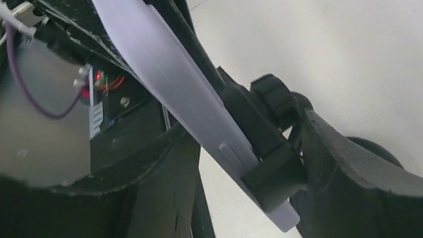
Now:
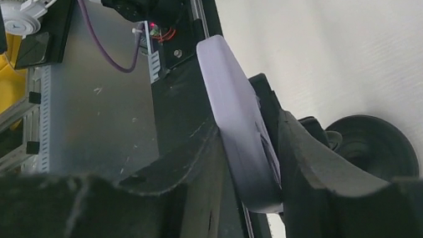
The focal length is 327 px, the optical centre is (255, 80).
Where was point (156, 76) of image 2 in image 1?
[97, 130]
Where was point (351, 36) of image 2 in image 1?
[314, 69]
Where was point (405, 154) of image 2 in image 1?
hidden
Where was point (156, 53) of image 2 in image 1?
[100, 104]
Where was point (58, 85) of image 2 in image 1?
out of view
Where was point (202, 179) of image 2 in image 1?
on the gripper
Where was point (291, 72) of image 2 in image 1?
hidden
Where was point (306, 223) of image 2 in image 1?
on the gripper
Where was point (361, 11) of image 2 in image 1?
[322, 44]
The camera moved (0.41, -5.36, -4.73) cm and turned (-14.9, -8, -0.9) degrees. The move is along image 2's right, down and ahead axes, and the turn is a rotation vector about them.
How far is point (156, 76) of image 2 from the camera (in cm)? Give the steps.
Match in image 1: (97, 130)
Lens distortion: small
Without the rotation = (97, 130) rotated by (14.9, 8, 0.9) degrees = (151, 42)
Parallax in y = 42 − 76 = -34 px
Pixels from centre = 42 − 80 = -38 px
Depth = (focal length × move down − pixels from centre × move ahead) / parallax = (327 × (-5.36) − (-38) × (-4.73)) / (-34) = (-1752.72 − 179.74) / (-34) = -1932.46 / (-34) = 56.8 cm
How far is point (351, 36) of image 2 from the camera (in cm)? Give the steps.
Match in image 1: (314, 69)
Lens distortion: small
Without the rotation = (314, 69) rotated by (14.9, 8, 0.9) degrees = (368, -20)
Parallax in y = -20 − 36 = -56 px
Pixels from centre = -20 − 80 = -100 px
Depth = (focal length × move down − pixels from centre × move ahead) / parallax = (327 × (-5.36) − (-100) × (-4.73)) / (-56) = (-1752.72 − 473) / (-56) = -2225.72 / (-56) = 39.7 cm
